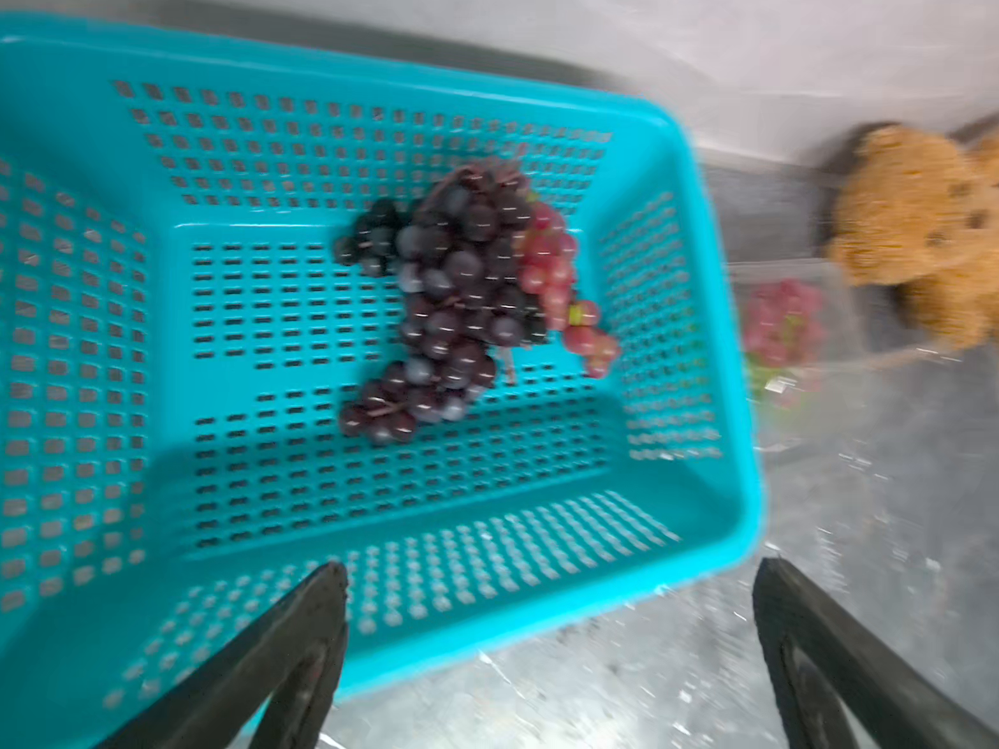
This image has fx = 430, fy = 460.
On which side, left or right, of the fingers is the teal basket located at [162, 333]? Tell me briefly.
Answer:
Should be left.
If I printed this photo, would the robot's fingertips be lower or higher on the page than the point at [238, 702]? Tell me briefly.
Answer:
In the photo, the robot's fingertips appear higher than the point at [238, 702].
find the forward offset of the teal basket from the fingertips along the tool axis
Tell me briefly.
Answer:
Around 15.8 cm to go.
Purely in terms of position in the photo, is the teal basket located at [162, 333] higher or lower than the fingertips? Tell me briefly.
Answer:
In the photo, the teal basket located at [162, 333] appears higher than the fingertips.
